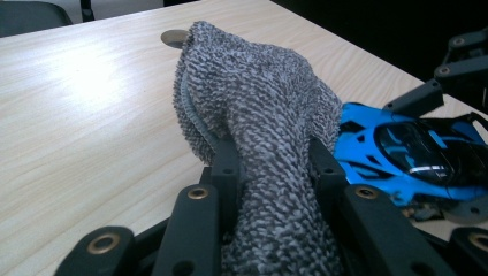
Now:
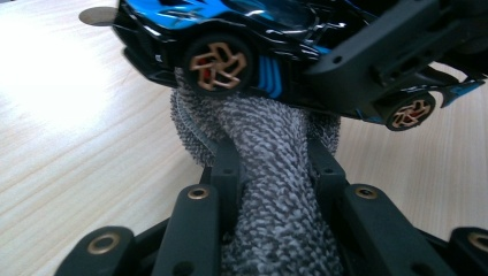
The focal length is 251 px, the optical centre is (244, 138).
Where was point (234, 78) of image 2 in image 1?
moved
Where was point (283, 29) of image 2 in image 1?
moved
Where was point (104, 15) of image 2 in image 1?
[178, 36]
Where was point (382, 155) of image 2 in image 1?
hidden
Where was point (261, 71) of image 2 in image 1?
moved
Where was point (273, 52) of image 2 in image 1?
moved
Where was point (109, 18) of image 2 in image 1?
[181, 39]
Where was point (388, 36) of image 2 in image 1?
moved
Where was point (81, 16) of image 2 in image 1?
[162, 36]
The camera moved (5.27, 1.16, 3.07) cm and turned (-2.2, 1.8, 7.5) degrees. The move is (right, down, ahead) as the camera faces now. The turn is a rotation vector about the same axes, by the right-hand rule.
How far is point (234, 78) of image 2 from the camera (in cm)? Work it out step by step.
Match in image 1: it moved, so can't triangulate
Estimated depth ≈ 8.4 cm
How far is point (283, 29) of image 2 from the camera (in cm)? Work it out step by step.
Match in image 1: it moved, so can't triangulate
Estimated depth ≈ 8.0 cm
